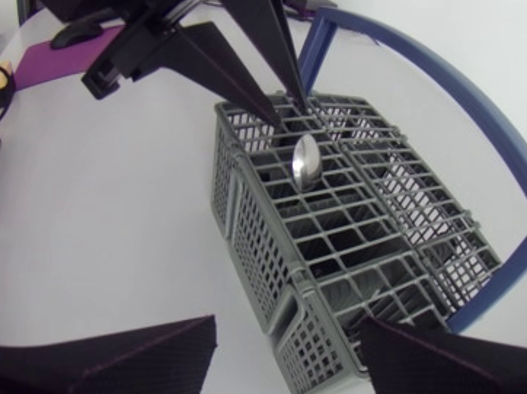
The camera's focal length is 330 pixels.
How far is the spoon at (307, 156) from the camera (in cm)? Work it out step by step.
Actual size ≈ 3.3 cm
Opposite edges: (307, 134), (307, 188)
Size in the image = 188 - 134 = 54 px
Distance = focal length · actual size / size in the image = 330 · 3.3 / 54 = 20.2 cm
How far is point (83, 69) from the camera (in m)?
0.444
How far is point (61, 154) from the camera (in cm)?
32.5
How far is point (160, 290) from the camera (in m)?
0.265
